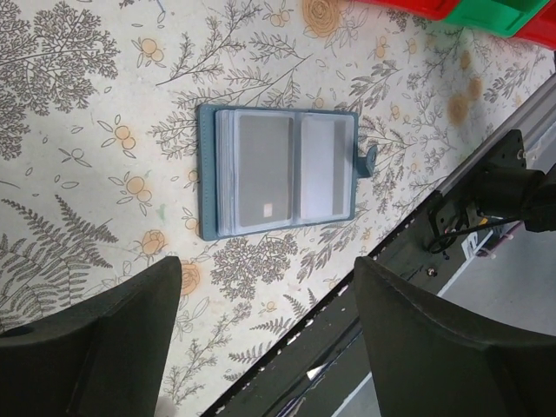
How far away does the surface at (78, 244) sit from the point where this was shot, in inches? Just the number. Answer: 9.8
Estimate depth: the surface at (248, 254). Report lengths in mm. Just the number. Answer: 321
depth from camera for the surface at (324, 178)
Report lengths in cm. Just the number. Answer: 33.6
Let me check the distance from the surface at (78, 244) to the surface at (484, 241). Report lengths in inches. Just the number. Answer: 19.8
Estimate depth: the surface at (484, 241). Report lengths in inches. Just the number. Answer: 20.5
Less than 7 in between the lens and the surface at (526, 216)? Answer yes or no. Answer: no
